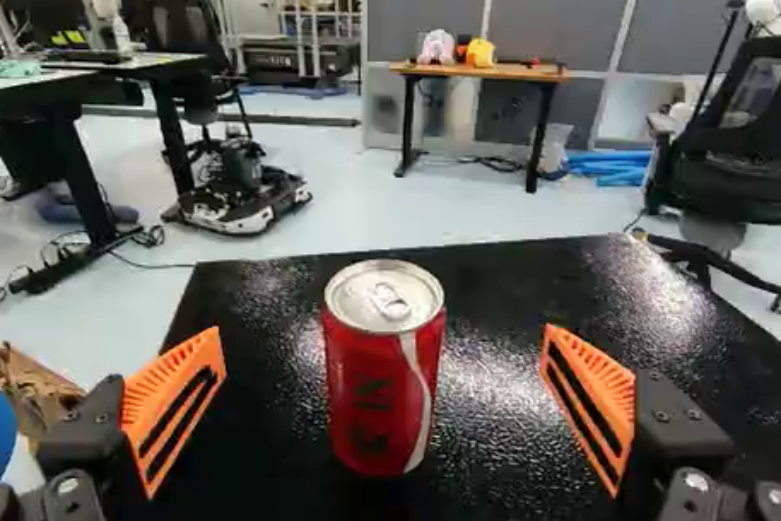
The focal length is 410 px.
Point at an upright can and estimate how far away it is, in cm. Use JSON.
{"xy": [371, 405], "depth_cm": 19.2}
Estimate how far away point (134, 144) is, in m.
3.37
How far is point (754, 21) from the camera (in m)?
1.83
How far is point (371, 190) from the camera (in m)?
2.60
